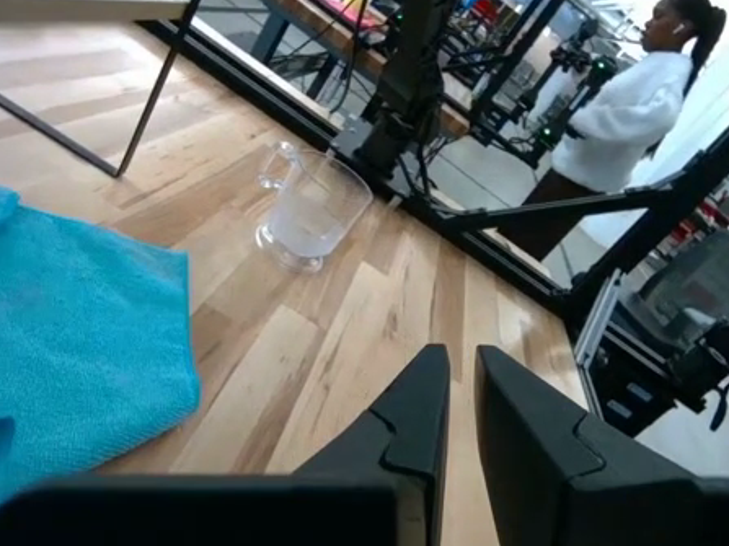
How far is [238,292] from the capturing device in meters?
0.404

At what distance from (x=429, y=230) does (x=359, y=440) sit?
681 mm

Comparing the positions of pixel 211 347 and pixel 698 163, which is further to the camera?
pixel 698 163

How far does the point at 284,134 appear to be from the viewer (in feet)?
2.334

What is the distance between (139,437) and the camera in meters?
0.264

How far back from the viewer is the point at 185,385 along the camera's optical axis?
0.298 metres

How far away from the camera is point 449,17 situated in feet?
1.960

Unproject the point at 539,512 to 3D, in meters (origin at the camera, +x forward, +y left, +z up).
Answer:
(0.065, -0.022, -0.031)

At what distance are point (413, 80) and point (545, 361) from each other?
37.8 centimetres

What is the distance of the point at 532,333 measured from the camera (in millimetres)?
657

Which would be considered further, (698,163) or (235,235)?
(698,163)

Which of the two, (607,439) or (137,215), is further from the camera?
(137,215)

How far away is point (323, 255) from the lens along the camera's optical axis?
484 millimetres

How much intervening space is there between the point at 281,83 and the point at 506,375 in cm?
79.6

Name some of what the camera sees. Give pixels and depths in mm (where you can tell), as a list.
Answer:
- teal cloth (28, 326): 282 mm
- clear glass cup (312, 207)

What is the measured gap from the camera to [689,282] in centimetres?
290.8

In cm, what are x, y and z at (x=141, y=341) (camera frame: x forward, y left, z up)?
(31.4, 12.6, -3.9)

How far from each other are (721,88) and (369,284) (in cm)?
429.2
